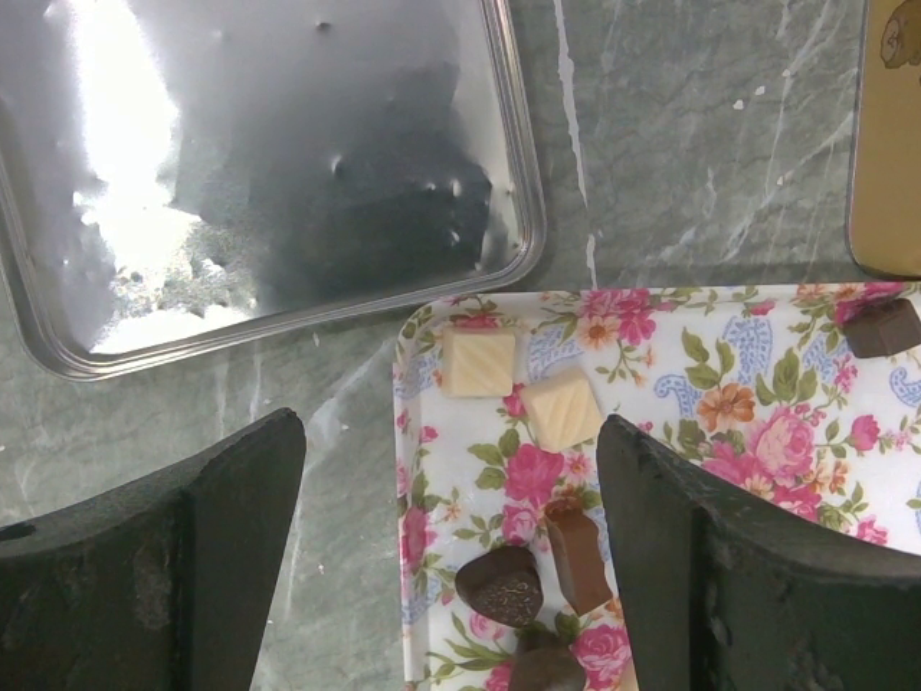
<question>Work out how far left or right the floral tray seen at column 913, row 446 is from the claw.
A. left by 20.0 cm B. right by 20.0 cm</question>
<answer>B.</answer>
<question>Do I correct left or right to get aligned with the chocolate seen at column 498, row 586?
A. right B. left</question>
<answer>A.</answer>
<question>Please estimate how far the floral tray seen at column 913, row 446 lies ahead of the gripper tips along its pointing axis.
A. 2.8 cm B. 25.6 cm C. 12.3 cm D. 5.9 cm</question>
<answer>D.</answer>
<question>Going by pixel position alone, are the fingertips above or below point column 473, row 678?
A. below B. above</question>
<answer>B.</answer>
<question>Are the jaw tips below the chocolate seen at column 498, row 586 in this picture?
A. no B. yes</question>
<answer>A.</answer>
